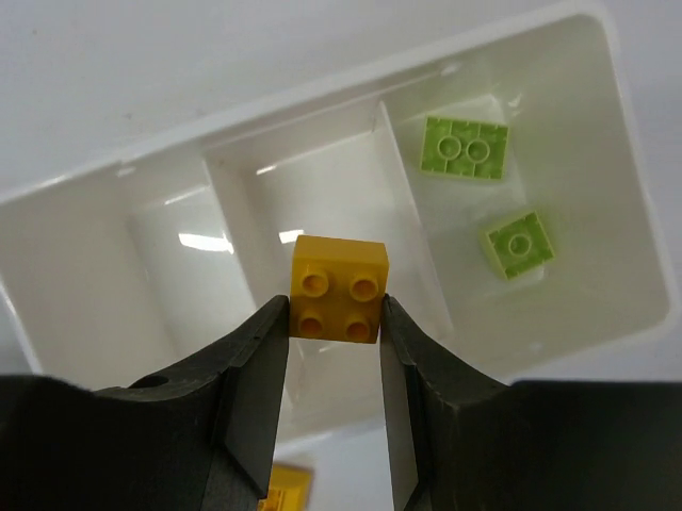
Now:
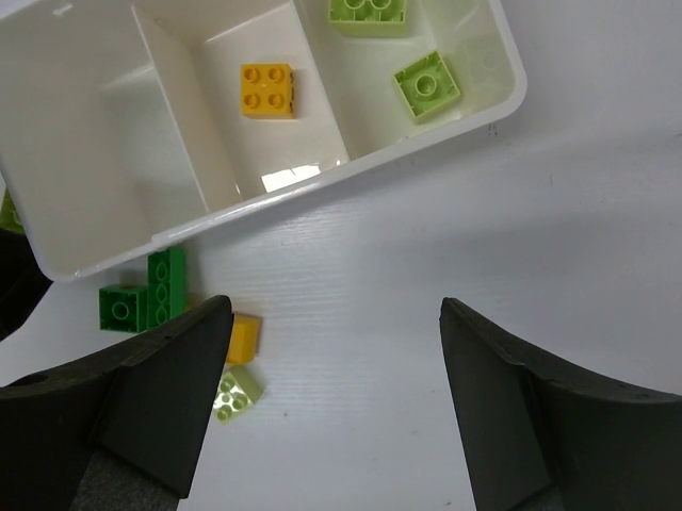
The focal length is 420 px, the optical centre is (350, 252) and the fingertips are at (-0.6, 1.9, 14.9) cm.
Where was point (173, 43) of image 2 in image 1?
[233, 182]
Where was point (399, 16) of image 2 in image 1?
[497, 173]
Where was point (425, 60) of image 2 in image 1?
[522, 220]
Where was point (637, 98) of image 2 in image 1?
out of view
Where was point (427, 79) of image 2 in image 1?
[522, 239]
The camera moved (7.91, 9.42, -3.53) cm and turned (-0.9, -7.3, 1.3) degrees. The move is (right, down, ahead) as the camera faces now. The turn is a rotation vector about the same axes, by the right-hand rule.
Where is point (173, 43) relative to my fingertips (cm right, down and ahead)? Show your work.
Match in image 1: (233, 182)
Lens distortion: small
Corrected for the turn = (233, 182) rotated by (0.9, 7.3, -1.3) degrees = (287, 179)
Disparity in y = 179 - 43 = 136 px
Pixels from centre = 179 - 252 = -73 px
Depth = (focal length × move down - pixels from centre × move ahead) / disparity = (420 × 9.42 - (-73) × (-3.53)) / 136 = (3956.4 - 257.69) / 136 = 3698.71 / 136 = 27.2 cm
Right of the camera ≈ -11.6 cm
Down from the camera ≈ -13.8 cm
Offset = (right, down, depth) - fingertips = (-11.6, -13.8, 27.2) - (-0.6, 1.9, 14.9) = (-11.0, -15.7, 12.3) cm
Would closing now pinch that exact spot? no
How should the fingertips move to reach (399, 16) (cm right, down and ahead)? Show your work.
Match in image 1: (497, 173)
Lens distortion: small
Corrected for the turn = (497, 173) rotated by (0.9, 7.3, -1.3) degrees = (559, 157)
Disparity in x = 559 - 399 = 160 px
Pixels from centre = 559 - 350 = 209 px
Depth = (focal length × move right - pixels from centre × move ahead) / disparity = (420 × 7.91 - 209 × (-3.53)) / 160 = (3322.2 - (-737.77)) / 160 = 4059.97 / 160 = 25.4 cm
Right of the camera ≈ 3.0 cm
Down from the camera ≈ -14.5 cm
Offset = (right, down, depth) - fingertips = (3.0, -14.5, 25.4) - (-0.6, 1.9, 14.9) = (3.6, -16.4, 10.5) cm
Would closing now pinch that exact spot? no
